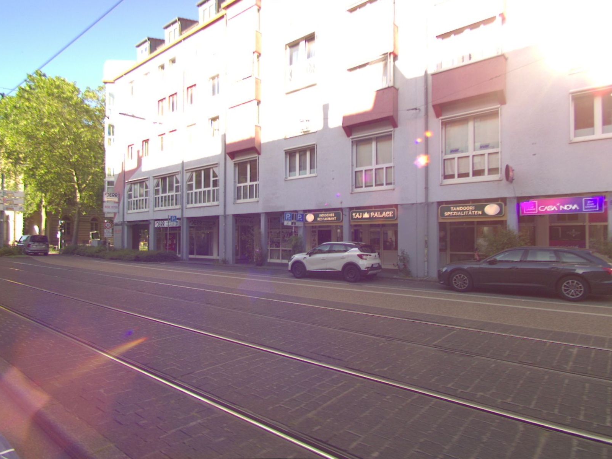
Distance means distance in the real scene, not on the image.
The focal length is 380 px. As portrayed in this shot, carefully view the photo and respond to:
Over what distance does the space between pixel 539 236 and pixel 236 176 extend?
54.5 ft

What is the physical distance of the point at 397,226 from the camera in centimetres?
2021

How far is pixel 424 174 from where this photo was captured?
16.3 m

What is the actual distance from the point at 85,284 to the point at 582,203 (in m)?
16.4

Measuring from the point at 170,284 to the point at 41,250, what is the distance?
94.4ft

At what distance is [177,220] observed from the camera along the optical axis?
86.8ft

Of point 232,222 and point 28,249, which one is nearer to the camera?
point 232,222

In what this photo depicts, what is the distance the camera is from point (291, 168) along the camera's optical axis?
21.2m

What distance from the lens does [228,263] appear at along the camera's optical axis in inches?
928

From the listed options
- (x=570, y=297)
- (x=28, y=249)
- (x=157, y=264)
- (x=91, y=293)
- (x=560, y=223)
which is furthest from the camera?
(x=28, y=249)

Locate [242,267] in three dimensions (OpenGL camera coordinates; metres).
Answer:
(-3.74, -2.18, -22.18)

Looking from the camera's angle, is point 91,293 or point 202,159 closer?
point 91,293

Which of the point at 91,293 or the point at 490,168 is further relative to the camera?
the point at 490,168

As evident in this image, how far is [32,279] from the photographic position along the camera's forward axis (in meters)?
12.9

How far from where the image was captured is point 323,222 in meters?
19.4

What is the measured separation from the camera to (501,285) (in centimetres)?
1209

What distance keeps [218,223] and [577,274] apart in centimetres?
2311

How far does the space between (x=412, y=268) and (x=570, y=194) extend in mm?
5961

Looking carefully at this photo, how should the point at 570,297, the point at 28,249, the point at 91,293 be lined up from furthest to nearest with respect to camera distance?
1. the point at 28,249
2. the point at 570,297
3. the point at 91,293

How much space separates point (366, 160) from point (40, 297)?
46.1 ft

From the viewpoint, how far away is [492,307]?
986 centimetres

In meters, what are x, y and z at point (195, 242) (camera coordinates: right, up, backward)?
(-10.57, -1.18, -35.63)

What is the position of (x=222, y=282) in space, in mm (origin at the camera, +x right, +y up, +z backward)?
(-3202, -1960, -14278)
